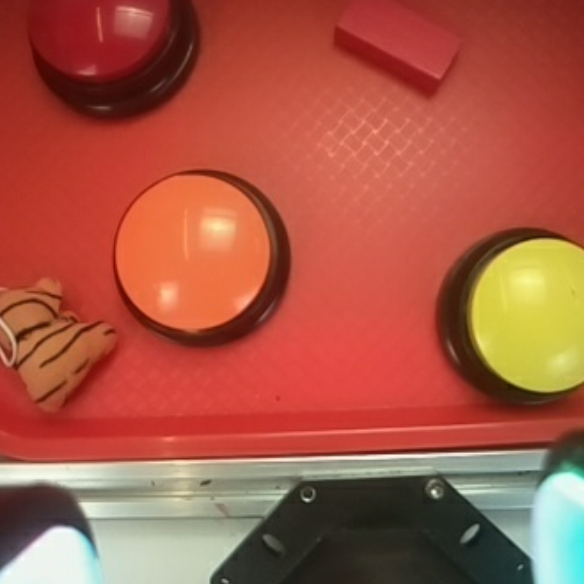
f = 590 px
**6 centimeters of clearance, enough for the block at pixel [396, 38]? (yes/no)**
Yes.

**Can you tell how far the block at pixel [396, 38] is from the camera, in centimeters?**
About 29.3 centimeters.

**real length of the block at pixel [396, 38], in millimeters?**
About 61 millimeters.

